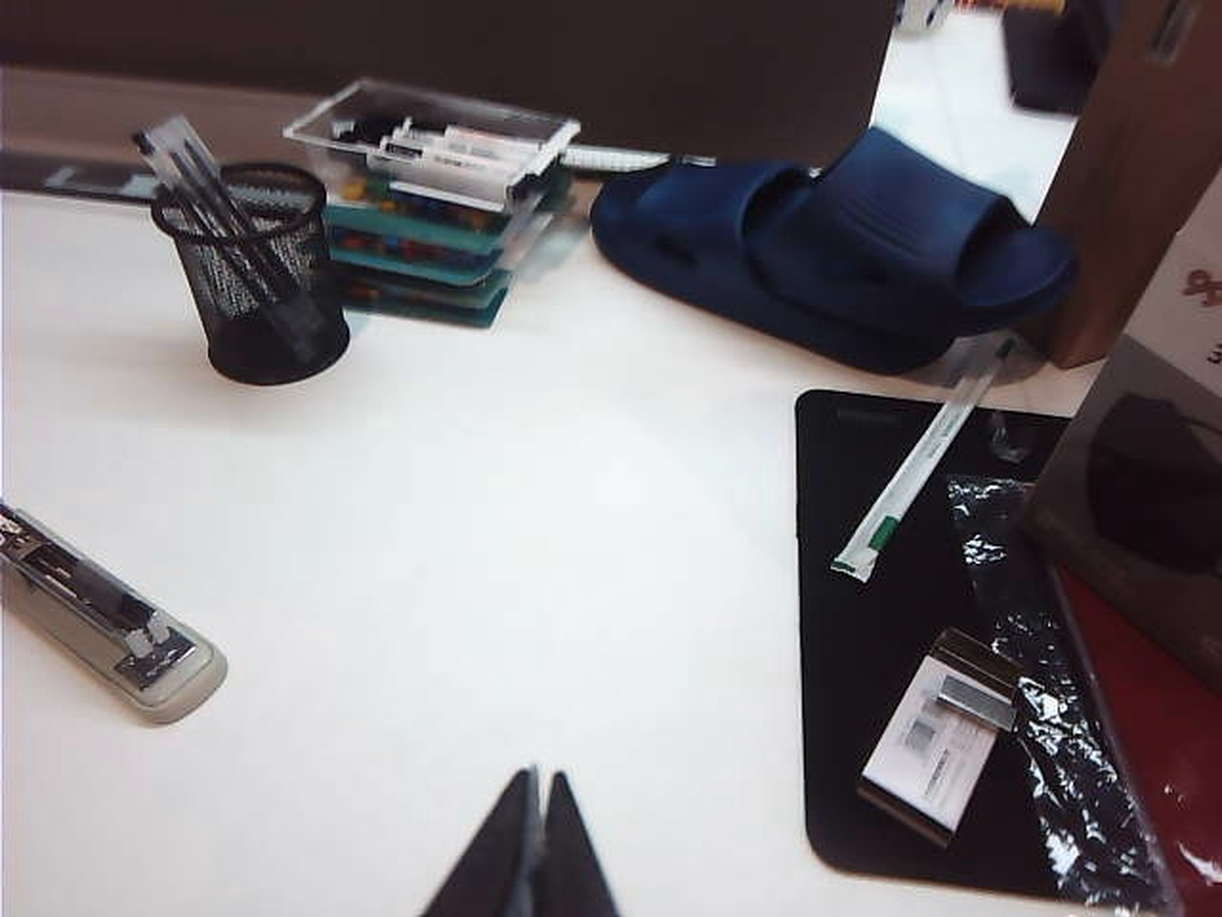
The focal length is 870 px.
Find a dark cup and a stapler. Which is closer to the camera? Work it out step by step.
Dark cup: pixel (270, 310), depth ~ 50.0 cm
Stapler: pixel (163, 667), depth ~ 36.8 cm
Compare the depths: 36.8 < 50.0
Closer to the camera: stapler
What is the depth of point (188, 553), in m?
0.43
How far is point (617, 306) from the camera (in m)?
0.60
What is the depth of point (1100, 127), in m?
0.51
